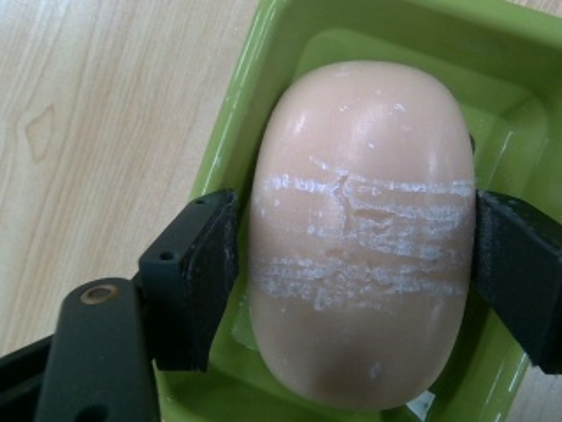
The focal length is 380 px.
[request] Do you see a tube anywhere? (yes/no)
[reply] no
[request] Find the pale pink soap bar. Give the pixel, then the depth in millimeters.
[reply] (364, 176), 75 millimetres
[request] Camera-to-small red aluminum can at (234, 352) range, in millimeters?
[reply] not in view
